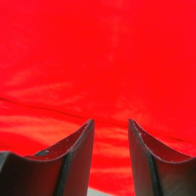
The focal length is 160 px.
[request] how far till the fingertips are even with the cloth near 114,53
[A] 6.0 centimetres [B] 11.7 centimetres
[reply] B
